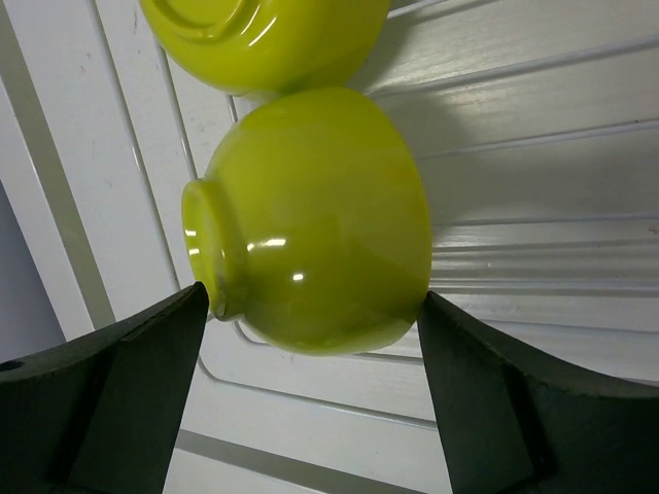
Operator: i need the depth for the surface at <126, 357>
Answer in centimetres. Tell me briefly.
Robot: In this image, the depth of the surface at <126, 357> is roughly 9.2cm.
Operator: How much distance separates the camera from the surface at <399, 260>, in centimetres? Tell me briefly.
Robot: The camera is separated from the surface at <399, 260> by 12.9cm.
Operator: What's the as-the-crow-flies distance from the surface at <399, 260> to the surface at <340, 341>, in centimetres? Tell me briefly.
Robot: A string stretched from the surface at <399, 260> to the surface at <340, 341> would measure 3.3cm.
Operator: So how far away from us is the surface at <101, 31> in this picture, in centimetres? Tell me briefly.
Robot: The surface at <101, 31> appears at a camera distance of 26.4cm.
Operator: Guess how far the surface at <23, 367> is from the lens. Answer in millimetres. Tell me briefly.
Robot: The surface at <23, 367> sits 75mm from the camera.
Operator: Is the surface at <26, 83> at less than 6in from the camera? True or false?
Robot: False.
